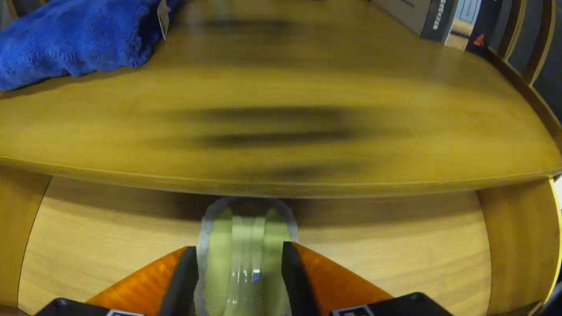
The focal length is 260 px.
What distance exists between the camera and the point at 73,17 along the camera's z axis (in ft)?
0.347

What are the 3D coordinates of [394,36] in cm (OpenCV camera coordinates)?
(11.9, -13.3, 20.7)

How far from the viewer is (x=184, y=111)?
12.0 centimetres

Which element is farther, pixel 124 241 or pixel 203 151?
pixel 124 241

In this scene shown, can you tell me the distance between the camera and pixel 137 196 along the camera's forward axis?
199 mm

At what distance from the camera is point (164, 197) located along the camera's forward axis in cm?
20.1

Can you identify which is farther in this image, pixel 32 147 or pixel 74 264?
pixel 74 264

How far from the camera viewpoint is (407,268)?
0.176 metres

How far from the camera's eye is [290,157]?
4.24 inches

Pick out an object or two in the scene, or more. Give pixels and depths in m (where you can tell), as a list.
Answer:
- pale translucent drawer handle [244, 269]
- wooden countertop [271, 90]: 0.133 m
- crumpled blue towel [82, 31]: 0.110 m

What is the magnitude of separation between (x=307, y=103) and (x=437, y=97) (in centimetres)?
9.9

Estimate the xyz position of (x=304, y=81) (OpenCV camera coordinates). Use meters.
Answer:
(0.015, -0.050, 0.141)

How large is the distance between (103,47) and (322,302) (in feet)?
0.668

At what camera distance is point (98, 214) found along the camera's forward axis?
0.599ft

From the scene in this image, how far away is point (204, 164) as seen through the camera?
10.2 cm

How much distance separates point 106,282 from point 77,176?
0.126 metres

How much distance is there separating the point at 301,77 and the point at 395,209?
15.7cm

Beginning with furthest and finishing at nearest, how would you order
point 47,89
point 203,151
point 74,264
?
point 74,264 → point 47,89 → point 203,151
